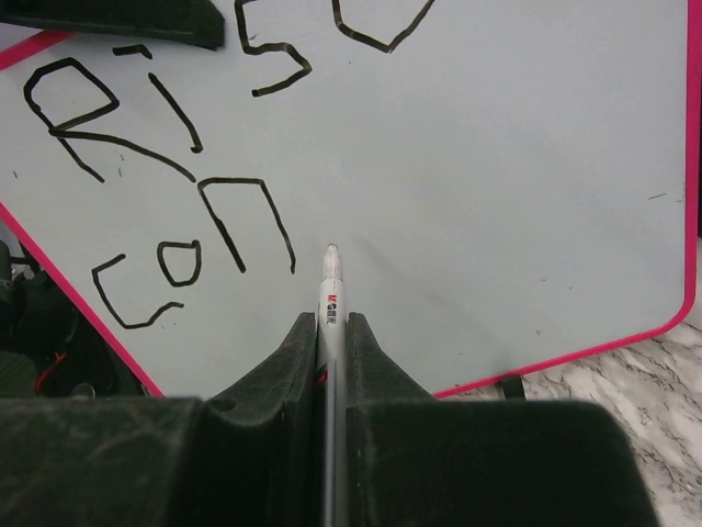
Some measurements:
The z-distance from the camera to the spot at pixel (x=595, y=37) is 19 cm.
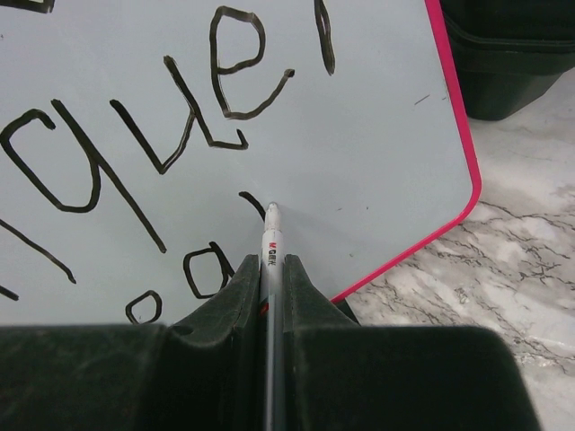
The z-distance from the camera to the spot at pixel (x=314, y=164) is 18 cm.
